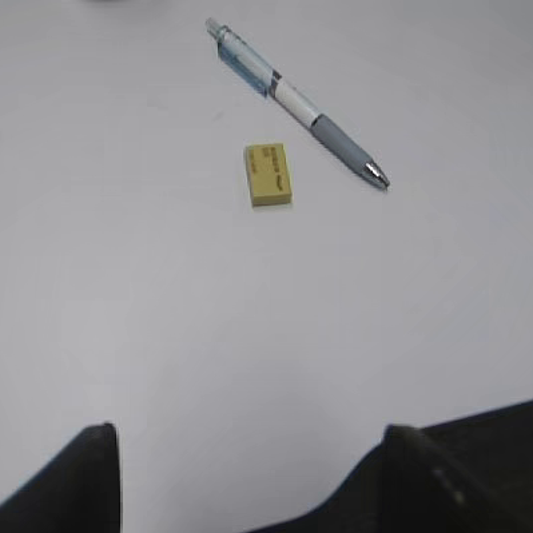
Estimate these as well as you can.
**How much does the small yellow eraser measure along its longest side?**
1.3in.

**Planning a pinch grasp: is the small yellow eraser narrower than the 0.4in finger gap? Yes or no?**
No.

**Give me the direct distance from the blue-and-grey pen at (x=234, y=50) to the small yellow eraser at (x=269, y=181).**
3.6in.

